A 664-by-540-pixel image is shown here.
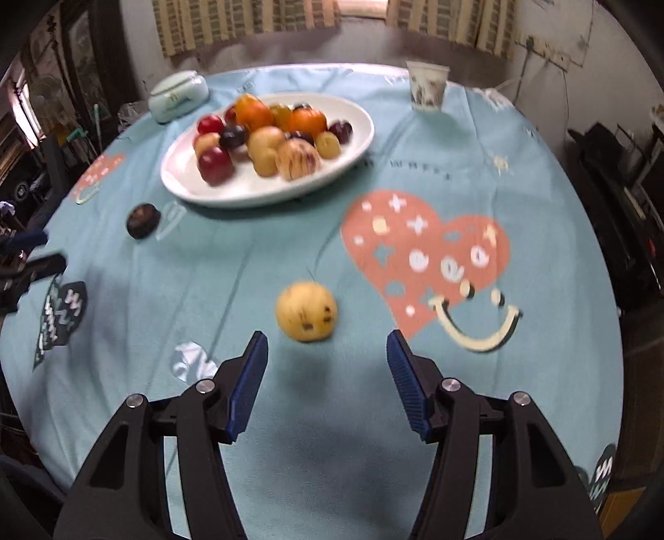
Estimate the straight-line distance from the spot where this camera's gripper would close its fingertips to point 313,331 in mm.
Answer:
23

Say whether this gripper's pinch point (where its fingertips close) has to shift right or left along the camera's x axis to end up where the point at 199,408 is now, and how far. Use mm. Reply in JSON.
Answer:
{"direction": "left", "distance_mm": 40}

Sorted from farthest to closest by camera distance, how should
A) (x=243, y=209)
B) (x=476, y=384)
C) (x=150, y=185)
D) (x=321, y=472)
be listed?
(x=150, y=185)
(x=243, y=209)
(x=476, y=384)
(x=321, y=472)

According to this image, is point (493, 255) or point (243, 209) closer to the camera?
point (493, 255)

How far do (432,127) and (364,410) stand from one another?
1.180 ft

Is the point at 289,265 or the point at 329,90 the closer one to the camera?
the point at 289,265

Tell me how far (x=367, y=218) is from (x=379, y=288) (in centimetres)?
6.6

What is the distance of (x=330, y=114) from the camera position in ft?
0.996

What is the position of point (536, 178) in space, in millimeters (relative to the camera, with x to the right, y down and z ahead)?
(271, -120, 233)

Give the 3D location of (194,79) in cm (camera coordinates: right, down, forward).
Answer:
(-27.5, -39.4, 35.8)

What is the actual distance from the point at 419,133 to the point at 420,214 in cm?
16.0

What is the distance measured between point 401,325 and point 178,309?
0.175 m

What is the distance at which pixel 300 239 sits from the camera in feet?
0.682

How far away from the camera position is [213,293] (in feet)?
0.615

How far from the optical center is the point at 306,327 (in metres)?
0.149

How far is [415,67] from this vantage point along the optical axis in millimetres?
282

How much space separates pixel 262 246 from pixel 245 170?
0.109 m

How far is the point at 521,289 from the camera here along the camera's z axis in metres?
0.173

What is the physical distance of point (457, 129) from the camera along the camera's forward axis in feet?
0.992

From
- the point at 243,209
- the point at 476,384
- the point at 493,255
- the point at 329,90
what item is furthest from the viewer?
the point at 329,90

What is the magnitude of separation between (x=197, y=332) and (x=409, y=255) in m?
0.176

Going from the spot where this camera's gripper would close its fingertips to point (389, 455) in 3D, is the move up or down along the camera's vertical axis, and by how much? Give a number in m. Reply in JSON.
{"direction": "down", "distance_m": 0.078}

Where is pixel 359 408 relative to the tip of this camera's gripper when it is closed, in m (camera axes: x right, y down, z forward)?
(0.018, 0.050, 0.014)

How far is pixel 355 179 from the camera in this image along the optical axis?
0.807 ft

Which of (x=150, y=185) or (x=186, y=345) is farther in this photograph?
(x=150, y=185)

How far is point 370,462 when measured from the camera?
0.124m

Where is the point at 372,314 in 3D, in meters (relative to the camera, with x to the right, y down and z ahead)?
(0.030, 0.030, 0.175)
